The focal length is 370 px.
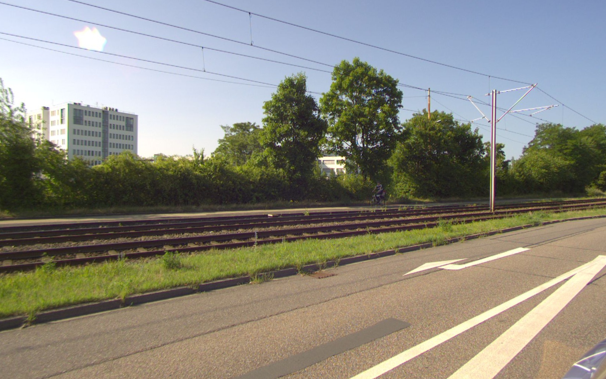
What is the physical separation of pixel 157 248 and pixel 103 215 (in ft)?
34.3

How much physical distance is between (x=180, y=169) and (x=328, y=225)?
11774mm

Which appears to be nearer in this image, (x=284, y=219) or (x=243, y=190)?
(x=284, y=219)

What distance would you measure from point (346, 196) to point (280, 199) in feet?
20.6

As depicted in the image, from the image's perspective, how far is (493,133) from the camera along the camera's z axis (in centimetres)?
2338

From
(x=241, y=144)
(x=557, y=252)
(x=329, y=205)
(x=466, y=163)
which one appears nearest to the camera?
(x=557, y=252)

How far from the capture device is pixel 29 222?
44.6ft

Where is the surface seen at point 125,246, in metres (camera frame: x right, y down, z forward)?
(-4.49, 1.37, 9.17)

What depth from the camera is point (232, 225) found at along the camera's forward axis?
13171 mm

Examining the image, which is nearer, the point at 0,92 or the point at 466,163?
the point at 0,92

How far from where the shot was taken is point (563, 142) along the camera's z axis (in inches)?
2451

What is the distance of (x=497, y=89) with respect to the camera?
76.2ft

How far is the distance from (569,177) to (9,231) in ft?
233

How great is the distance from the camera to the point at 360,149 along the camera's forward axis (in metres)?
30.7

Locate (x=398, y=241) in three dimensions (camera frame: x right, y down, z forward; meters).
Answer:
(2.40, 1.26, 9.40)

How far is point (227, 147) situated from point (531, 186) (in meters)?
52.2

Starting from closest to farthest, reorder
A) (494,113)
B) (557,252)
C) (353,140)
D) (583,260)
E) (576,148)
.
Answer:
(583,260) → (557,252) → (494,113) → (353,140) → (576,148)

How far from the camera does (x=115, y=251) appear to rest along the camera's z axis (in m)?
8.77

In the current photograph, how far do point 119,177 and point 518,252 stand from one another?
1808 cm

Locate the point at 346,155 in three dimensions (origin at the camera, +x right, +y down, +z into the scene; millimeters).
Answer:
(3746, -2833, 32478)

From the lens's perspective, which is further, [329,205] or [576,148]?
[576,148]

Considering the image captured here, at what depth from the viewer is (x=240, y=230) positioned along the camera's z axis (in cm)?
1272

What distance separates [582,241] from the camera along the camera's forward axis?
34.5ft
